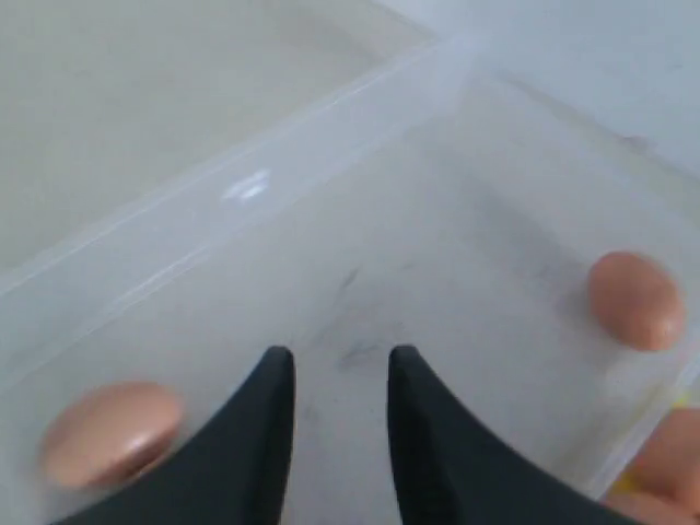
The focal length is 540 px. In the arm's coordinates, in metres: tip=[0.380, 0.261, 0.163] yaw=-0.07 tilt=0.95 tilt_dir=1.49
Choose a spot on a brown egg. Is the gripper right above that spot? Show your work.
Brown egg: pixel (111, 436)
Where the gripper would land: (333, 503)
Error right in the picture ~ -0.098 m
Error up in the picture ~ 0.020 m
Picture right, in the arm's axes = (cos(yaw), sin(yaw)) = (cos(-0.07), sin(-0.07)) = (0.998, -0.070)
Picture up, in the arm's axes = (-sin(yaw), cos(yaw)) = (0.070, 0.998)
Move = error right * picture right + error up * picture up = -0.098 * (0.998, -0.070) + 0.020 * (0.070, 0.998) = (-0.096, 0.027) m
Target = tip + move = (0.380, 0.261) + (-0.096, 0.027) = (0.284, 0.288) m
Length of the move = sqrt((-0.096)**2 + 0.027**2) = 0.100 m
Lined up (within 0.02 m)? 0.100 >= 0.02, so no
